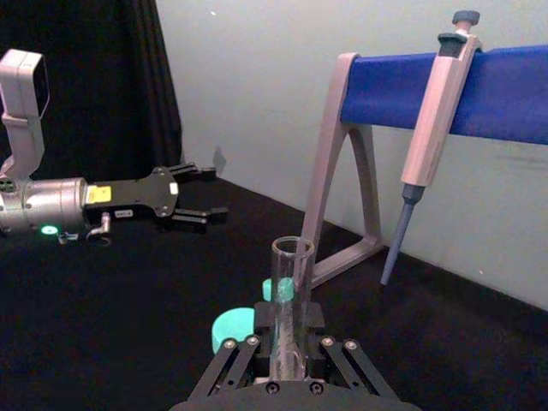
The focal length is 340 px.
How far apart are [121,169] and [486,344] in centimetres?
94.6

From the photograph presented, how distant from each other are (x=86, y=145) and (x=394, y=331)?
880mm

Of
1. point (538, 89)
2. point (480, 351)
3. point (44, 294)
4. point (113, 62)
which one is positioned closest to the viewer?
point (538, 89)

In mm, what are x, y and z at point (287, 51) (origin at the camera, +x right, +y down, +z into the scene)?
(26, -264, 575)

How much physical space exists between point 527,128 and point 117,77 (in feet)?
3.090

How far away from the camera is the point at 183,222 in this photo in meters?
0.360

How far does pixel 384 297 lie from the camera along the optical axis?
40.3 centimetres

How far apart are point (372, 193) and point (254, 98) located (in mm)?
347

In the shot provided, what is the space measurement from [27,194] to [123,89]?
68.9 cm

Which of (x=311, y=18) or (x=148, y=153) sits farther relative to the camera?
(x=148, y=153)

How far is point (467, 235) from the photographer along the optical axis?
1.384 feet

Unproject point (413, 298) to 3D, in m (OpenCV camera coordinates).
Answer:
(0.168, 0.110, 0.399)

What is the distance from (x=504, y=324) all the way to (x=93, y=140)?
37.89 inches

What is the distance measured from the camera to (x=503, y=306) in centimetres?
37.7

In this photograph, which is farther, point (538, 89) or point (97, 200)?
point (97, 200)

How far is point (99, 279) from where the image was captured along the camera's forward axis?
0.454m

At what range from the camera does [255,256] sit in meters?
0.501

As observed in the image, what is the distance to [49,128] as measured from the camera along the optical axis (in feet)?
2.727

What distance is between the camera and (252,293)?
41.8 centimetres

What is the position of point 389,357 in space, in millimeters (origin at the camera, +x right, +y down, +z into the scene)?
(112, 145, 319)

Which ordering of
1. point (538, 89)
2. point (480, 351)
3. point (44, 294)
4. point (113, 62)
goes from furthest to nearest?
point (113, 62) > point (44, 294) > point (480, 351) > point (538, 89)

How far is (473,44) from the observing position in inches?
9.95
